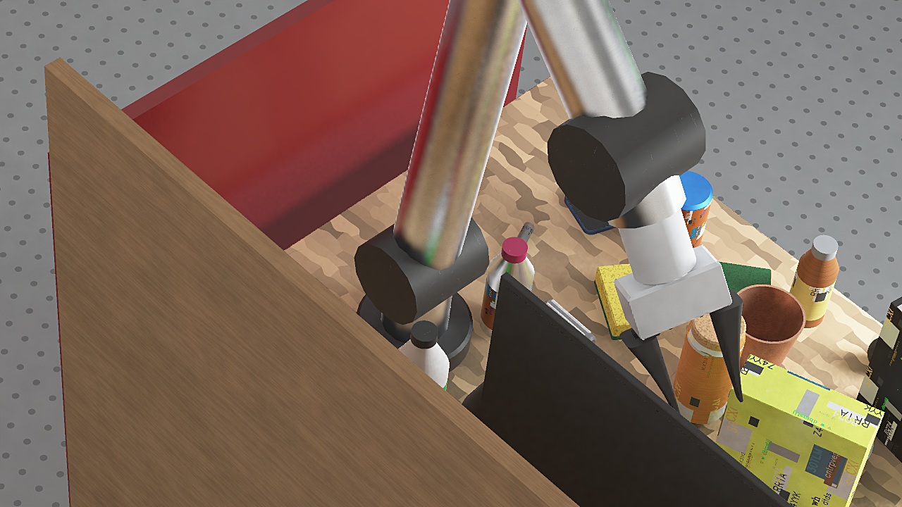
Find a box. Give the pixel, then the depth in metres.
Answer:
(798,435), 2.550 metres

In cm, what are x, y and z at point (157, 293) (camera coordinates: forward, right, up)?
(241.3, -30.2, -4.1)

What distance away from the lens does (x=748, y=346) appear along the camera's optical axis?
9.113ft

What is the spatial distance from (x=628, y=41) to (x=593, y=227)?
152.5cm

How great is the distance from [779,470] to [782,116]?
1813mm

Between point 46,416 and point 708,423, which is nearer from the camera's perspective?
point 708,423

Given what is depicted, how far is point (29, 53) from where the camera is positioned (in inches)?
168.07

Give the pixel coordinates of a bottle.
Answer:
[816,279]

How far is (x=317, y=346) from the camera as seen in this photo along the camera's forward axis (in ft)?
7.255

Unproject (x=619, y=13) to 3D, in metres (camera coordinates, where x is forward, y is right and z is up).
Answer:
(4.475, 0.322, 0.458)

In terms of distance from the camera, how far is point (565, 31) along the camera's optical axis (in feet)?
7.329

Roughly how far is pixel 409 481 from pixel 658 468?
0.770ft

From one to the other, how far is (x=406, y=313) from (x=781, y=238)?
1.583 metres

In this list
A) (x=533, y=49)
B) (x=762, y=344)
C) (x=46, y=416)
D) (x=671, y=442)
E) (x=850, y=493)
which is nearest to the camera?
(x=671, y=442)

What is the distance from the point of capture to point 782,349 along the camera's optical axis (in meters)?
2.777

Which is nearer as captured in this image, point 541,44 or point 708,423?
point 541,44

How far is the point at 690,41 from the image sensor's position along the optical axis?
174.87 inches

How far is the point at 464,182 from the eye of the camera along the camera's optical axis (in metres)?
2.537

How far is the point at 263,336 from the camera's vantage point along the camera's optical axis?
2284 millimetres
